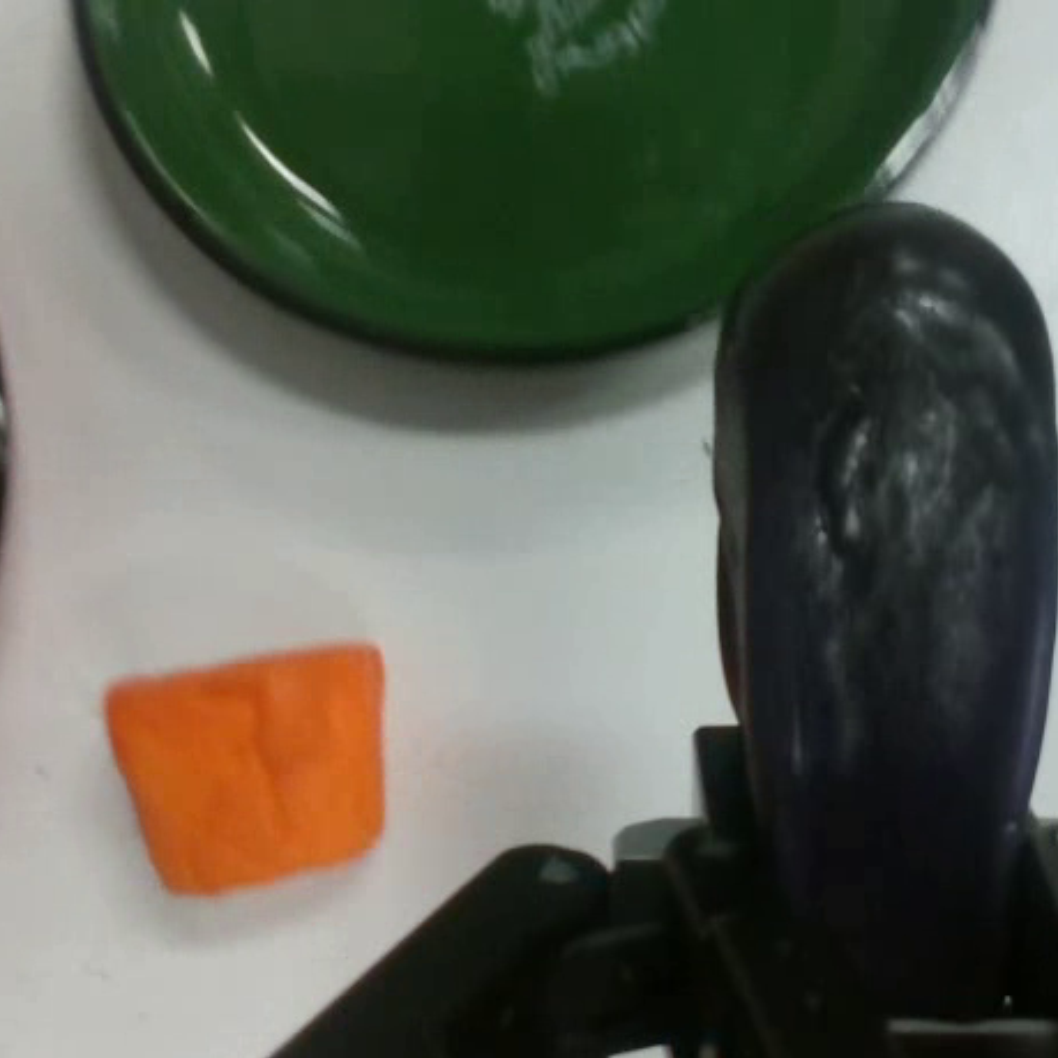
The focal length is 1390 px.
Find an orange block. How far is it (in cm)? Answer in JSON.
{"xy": [250, 759], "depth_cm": 29.7}
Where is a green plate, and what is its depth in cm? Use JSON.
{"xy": [505, 178], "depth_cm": 33.1}
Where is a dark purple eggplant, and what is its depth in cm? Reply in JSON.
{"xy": [886, 436], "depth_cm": 13.0}
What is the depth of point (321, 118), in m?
0.334
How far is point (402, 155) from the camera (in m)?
0.333
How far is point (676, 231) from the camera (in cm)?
32.8
